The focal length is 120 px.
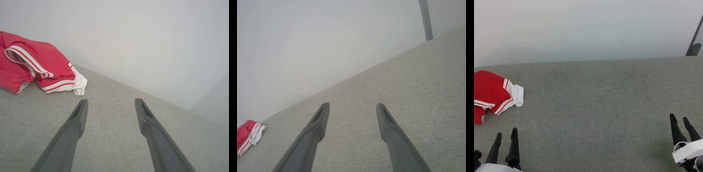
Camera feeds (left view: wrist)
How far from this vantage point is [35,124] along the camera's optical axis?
0.197m

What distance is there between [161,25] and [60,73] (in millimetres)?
471

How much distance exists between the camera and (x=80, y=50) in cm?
54.0

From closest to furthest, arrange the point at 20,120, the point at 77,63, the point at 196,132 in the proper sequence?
the point at 20,120, the point at 196,132, the point at 77,63

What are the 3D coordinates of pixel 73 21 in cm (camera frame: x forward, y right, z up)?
(47.3, -17.1, 27.0)

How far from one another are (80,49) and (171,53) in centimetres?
44.7

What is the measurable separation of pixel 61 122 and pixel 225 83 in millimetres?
904

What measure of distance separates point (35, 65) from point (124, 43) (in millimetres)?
407

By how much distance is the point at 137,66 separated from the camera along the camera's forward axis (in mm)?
606

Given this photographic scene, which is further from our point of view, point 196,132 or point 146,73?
point 146,73

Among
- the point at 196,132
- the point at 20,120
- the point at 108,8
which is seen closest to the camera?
the point at 20,120

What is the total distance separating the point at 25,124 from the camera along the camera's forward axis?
0.625 feet

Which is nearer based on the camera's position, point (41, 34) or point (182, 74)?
point (41, 34)

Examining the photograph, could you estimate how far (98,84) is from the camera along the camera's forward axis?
0.356m

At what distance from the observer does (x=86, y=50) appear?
54.3 centimetres

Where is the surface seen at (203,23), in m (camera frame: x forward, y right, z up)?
(0.498, 0.395, 0.276)

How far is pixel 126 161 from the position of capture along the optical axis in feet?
0.694

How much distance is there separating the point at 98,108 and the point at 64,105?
78 millimetres

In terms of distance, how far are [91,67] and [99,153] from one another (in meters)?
0.447

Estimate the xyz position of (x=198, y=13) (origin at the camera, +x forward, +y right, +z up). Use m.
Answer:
(0.475, 0.359, 0.307)

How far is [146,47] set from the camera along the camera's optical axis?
0.554m

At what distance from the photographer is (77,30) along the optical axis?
0.495 m

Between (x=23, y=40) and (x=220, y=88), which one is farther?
(x=220, y=88)
